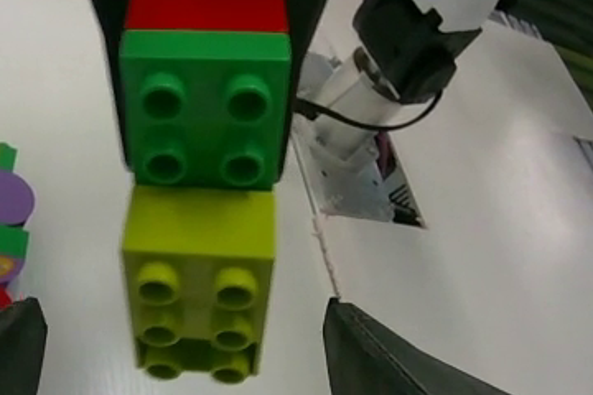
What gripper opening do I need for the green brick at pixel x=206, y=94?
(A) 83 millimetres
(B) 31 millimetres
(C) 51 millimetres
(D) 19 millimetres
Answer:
B
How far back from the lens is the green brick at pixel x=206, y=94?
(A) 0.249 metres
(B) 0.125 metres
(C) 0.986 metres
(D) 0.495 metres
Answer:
B
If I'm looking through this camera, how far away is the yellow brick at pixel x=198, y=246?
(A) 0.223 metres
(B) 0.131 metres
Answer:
B
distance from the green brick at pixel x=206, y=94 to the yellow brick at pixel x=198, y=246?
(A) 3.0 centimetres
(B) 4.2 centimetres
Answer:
A
